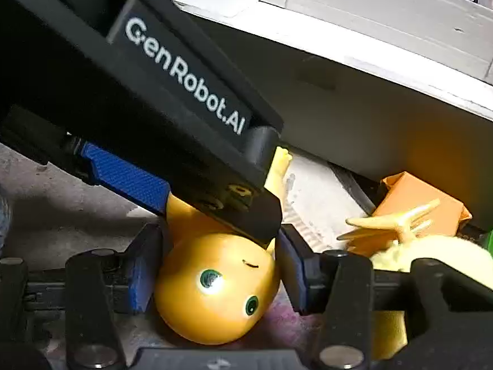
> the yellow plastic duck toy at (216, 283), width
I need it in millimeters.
36 mm or so.
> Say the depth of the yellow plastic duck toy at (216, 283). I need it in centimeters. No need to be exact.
Depth: 12 cm.
